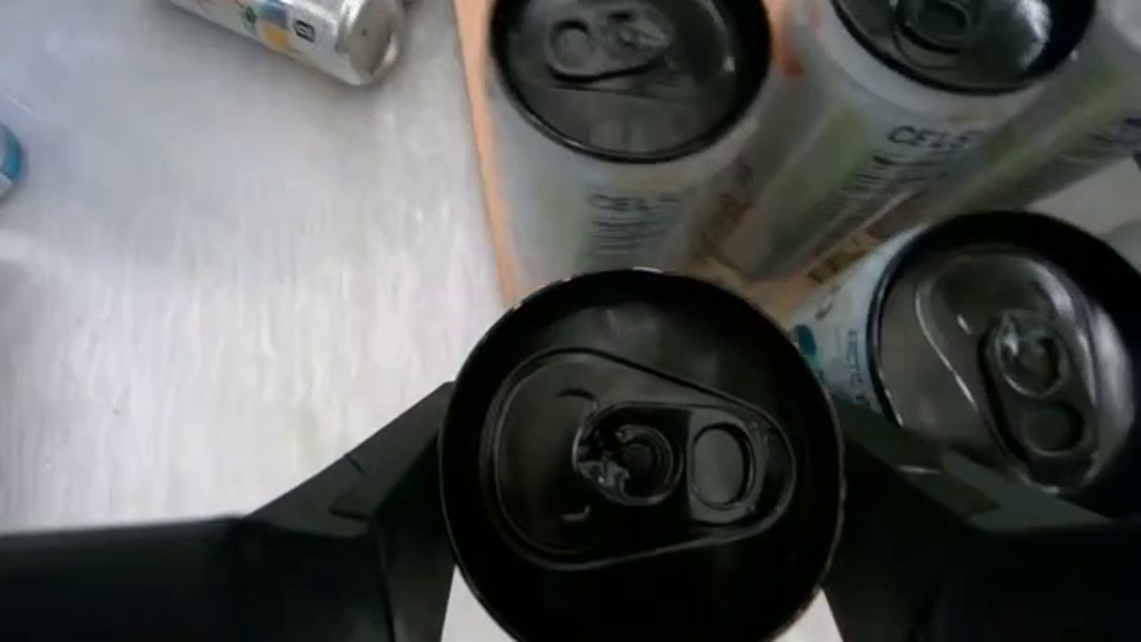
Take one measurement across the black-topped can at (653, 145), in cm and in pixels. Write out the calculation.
True span ≈ 5.0 cm
Endpoints: (494, 145), (746, 145)
Span in pixels = 746 - 494 = 252 px
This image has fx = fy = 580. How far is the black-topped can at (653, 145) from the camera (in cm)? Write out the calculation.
Distance from the camera = focal length × true span / span in pixels = 580 × 5.0 / 252 = 11.5 cm
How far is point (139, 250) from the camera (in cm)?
29.9
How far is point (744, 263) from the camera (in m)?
0.22
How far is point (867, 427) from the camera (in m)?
0.08
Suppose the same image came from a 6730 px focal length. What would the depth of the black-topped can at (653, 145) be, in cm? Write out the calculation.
Distance from the camera = focal length × true span / span in pixels = 6730 × 5.0 / 252 = 133.5 cm
